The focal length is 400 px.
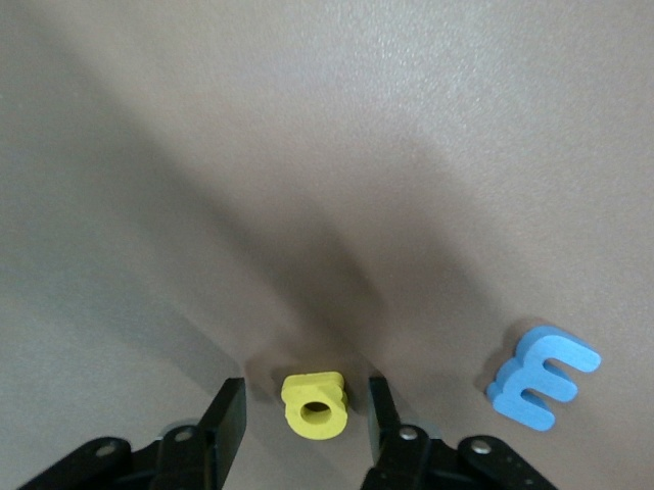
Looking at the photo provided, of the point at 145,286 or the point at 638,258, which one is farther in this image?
the point at 145,286

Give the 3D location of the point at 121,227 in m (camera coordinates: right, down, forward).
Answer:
(-0.077, -0.008, 0.145)

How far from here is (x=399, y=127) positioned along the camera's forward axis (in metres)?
0.126

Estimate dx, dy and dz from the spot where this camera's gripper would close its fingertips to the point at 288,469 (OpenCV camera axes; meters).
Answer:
(-0.007, 0.032, 0.004)

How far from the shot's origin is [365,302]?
0.144 meters

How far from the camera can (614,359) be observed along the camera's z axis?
5.51 inches

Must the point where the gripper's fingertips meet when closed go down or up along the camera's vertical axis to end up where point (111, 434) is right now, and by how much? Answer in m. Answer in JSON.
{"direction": "down", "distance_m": 0.019}

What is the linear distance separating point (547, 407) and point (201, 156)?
0.501ft

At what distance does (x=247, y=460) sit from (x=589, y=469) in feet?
0.450

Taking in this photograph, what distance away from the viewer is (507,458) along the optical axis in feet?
0.333

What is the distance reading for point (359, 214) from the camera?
135 millimetres

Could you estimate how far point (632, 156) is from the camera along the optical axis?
4.79 inches

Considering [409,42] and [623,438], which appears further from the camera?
[623,438]

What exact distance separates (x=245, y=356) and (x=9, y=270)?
0.326 feet

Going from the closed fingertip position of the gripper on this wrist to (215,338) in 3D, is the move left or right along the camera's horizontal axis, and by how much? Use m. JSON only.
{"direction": "left", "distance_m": 0.034}

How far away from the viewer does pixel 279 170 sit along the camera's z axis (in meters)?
0.134

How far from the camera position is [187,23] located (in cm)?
12.4

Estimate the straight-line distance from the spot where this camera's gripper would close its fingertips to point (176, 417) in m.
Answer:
0.055

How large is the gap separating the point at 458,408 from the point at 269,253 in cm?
9.4

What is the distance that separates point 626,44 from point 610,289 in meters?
0.076

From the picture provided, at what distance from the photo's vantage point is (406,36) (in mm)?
119

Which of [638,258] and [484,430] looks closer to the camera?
[638,258]

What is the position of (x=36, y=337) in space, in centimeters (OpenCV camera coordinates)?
(-12.2, 3.6, 16.2)

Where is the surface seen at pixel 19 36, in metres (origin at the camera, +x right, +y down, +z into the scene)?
(-0.103, -0.071, 0.131)
